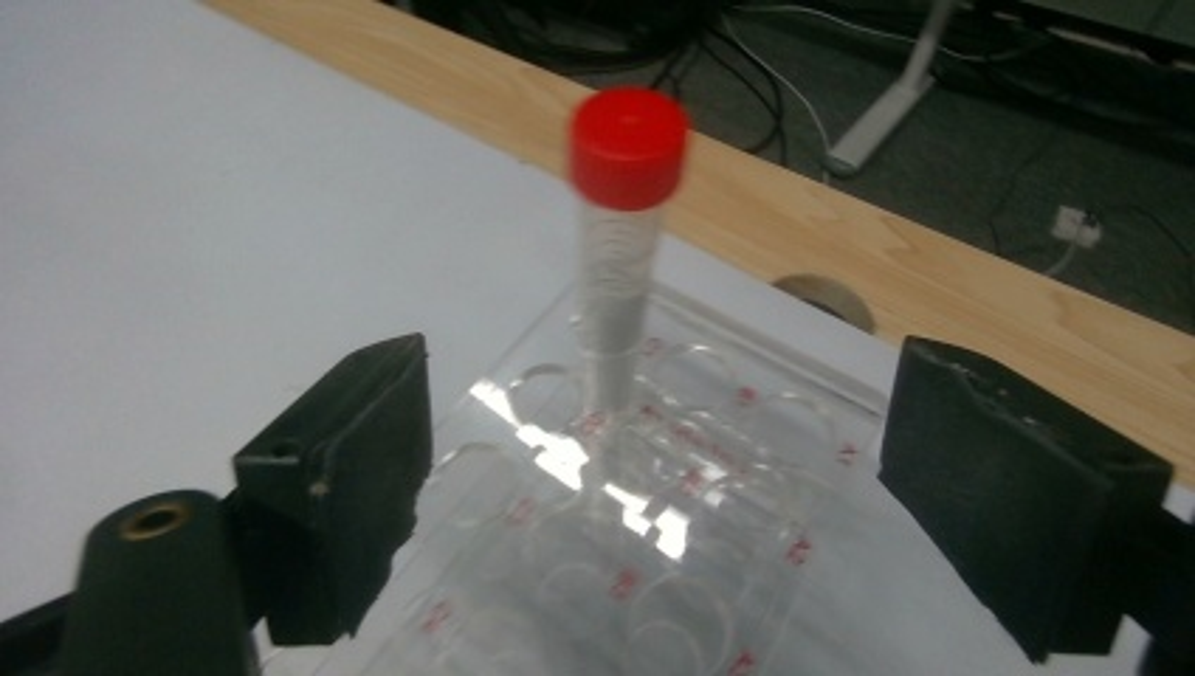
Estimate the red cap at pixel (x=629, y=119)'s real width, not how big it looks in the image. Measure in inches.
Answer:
0.7
